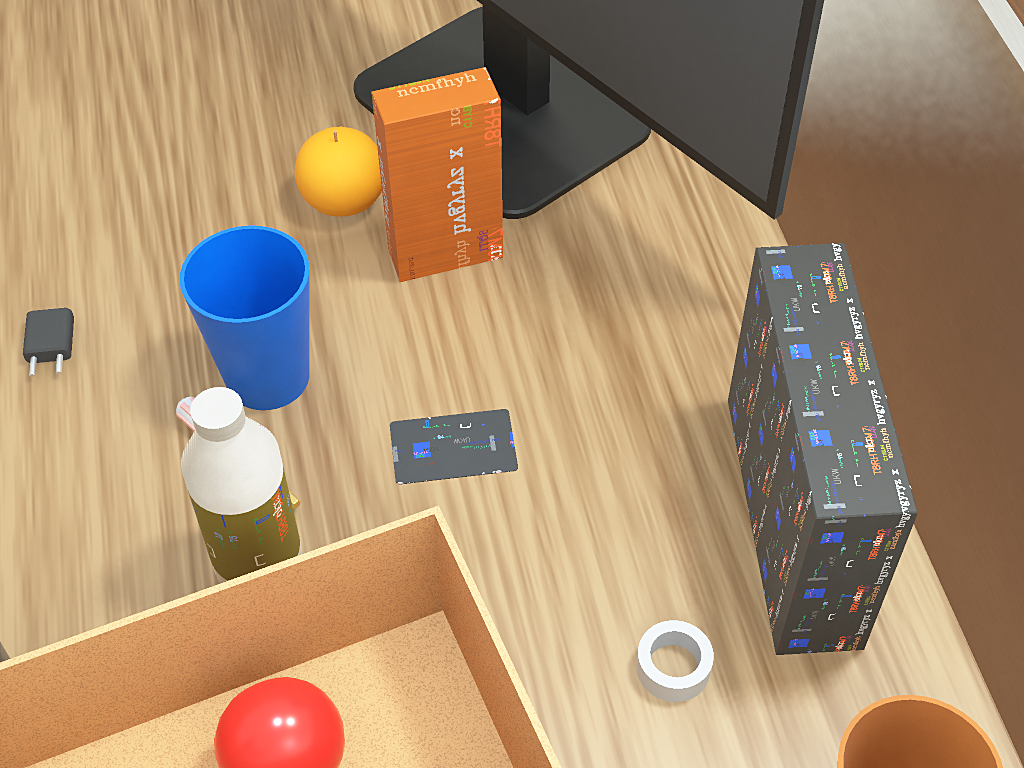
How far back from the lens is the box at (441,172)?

Roughly 106.5 centimeters

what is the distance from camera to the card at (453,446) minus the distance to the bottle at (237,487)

Roughly 16.8 centimeters

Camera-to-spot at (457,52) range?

Roughly 129.0 centimeters

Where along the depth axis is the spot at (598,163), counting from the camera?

Roughly 120.7 centimeters

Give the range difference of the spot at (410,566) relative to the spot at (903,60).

Roughly -31.9 centimeters

